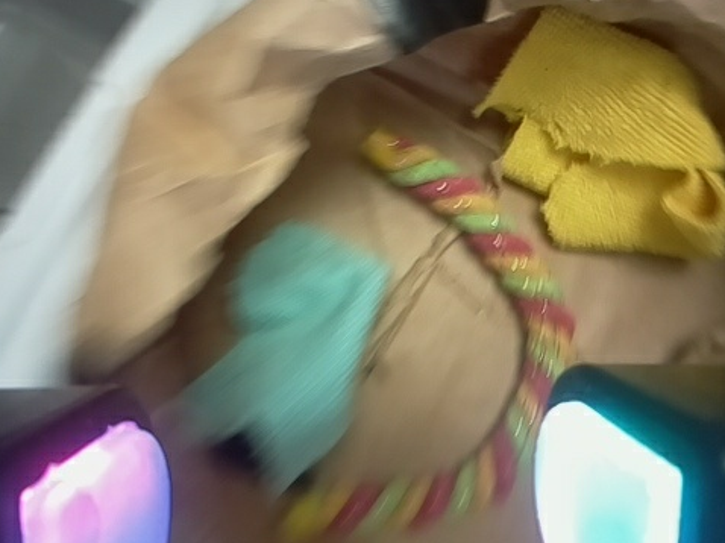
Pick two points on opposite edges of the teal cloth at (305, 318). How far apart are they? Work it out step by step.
Real size: about 7.9 cm
Opposite edges: (248, 445), (342, 240)
Apparent size = sqrt((342 - 248)^2 + (445 - 240)^2) = 226 px
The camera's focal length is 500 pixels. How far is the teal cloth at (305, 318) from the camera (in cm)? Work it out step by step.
Depth = focal length * real size / apparent size = 500 * 7.9 / 226 = 17.5 cm
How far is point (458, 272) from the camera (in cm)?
20.8
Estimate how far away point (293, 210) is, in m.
0.215
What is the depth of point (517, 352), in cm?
20.2
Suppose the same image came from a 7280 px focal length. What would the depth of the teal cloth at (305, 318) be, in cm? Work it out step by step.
Depth = focal length * real size / apparent size = 7280 * 7.9 / 226 = 254.5 cm
